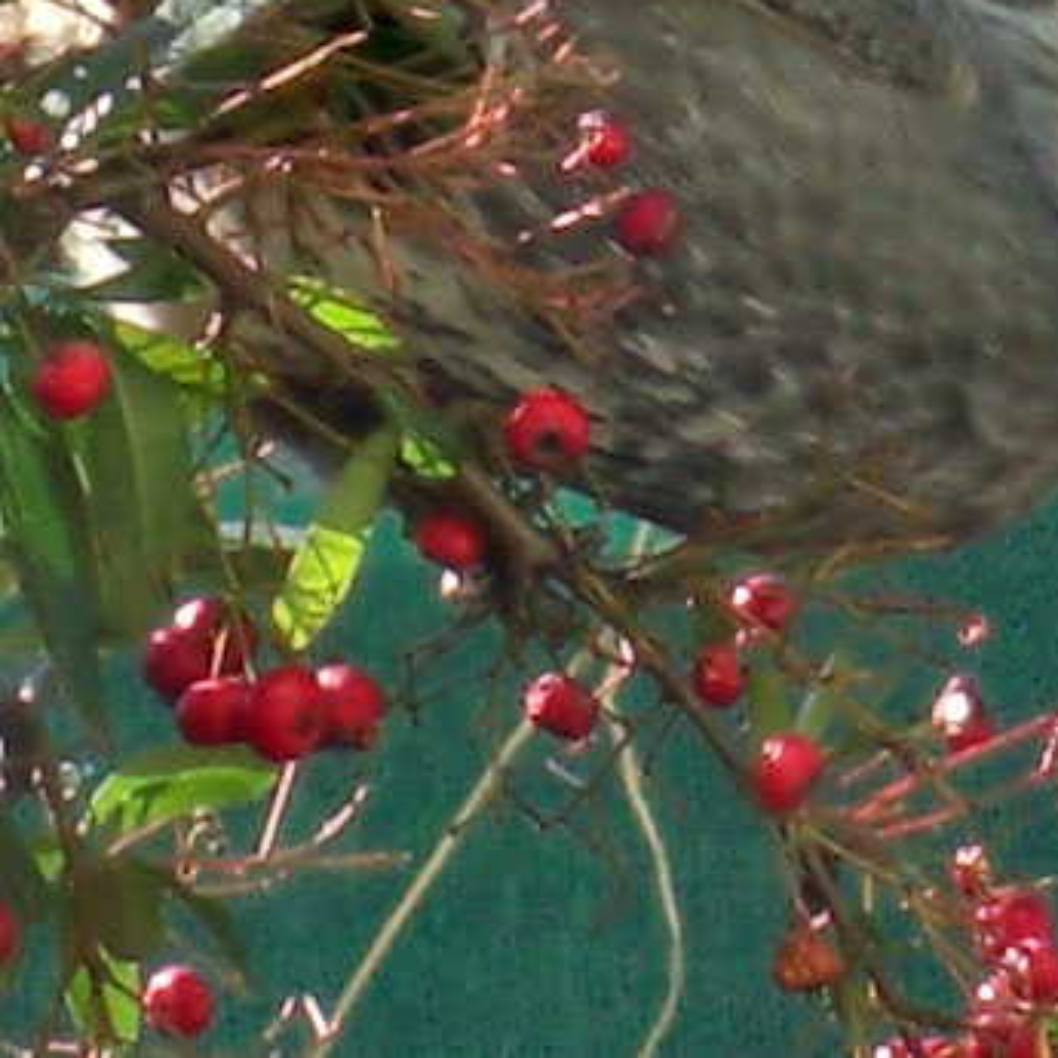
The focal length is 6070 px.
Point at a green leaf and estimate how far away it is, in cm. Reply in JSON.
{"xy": [139, 492], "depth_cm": 46.9}
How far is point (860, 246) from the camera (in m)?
0.584
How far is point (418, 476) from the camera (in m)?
0.496
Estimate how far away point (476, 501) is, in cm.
48.8
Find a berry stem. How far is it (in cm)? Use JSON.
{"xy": [430, 872], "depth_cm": 60.9}
